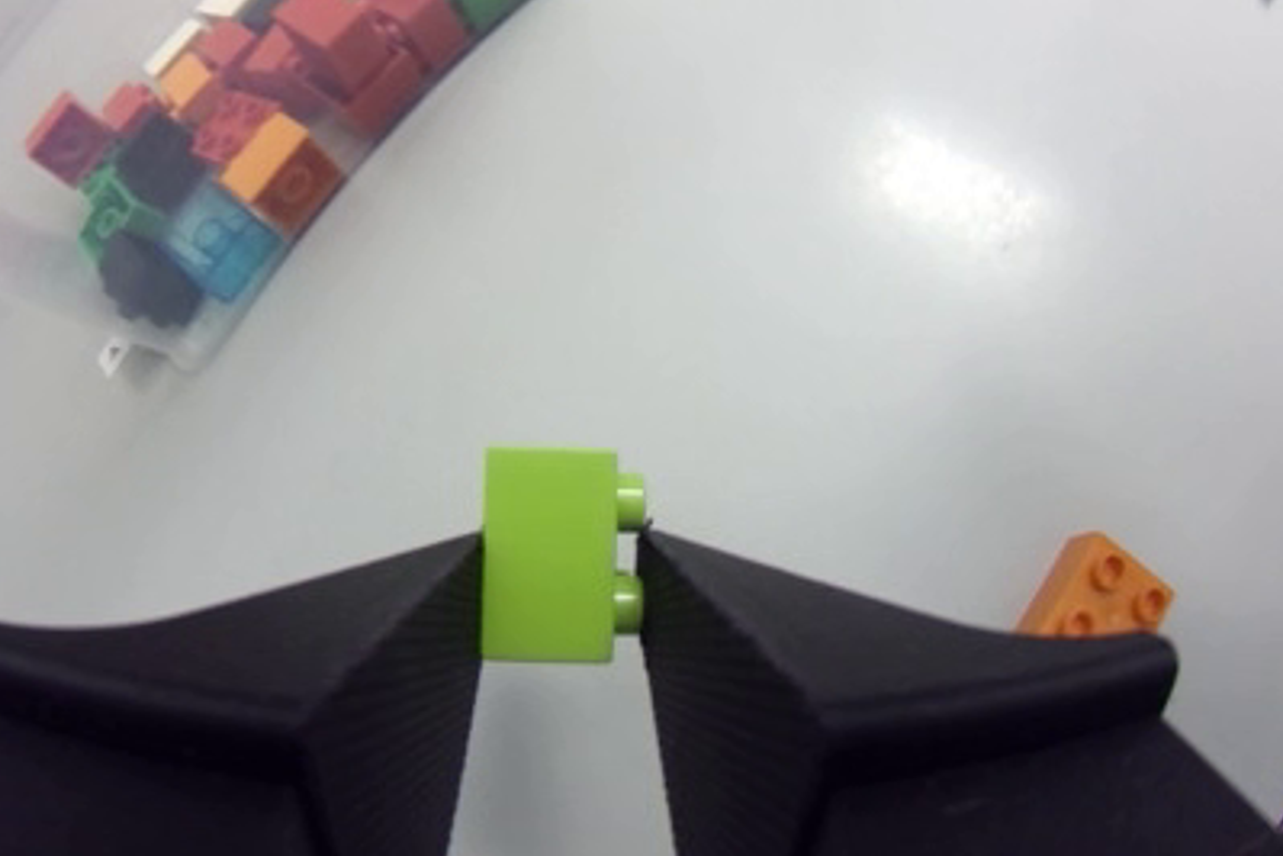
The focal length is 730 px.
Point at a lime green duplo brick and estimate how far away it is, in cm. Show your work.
Pixel: (554, 555)
Edges: (564, 448), (564, 664)
Span in the image = 664 - 448 = 216 px
True span ~ 3.3 cm
Depth = focal length * true span / span in the image = 730 * 3.3 / 216 = 11.2 cm
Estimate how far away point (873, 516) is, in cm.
17.5
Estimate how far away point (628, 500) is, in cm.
10.9
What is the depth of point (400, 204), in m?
0.25
